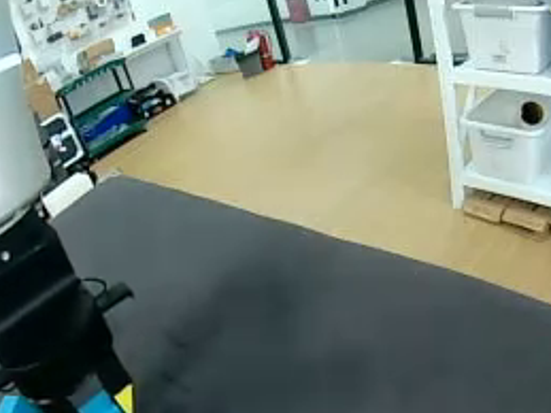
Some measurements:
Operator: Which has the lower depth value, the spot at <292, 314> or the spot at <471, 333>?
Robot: The spot at <471, 333>.
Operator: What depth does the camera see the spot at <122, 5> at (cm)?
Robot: Approx. 378.4 centimetres.
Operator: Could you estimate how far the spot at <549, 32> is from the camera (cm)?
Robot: Approx. 110.8 centimetres.
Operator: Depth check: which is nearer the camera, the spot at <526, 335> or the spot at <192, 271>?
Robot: The spot at <526, 335>.
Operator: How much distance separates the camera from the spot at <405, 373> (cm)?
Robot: Approx. 29.7 centimetres.
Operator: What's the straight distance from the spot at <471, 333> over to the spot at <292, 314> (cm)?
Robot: Approx. 15.6 centimetres.
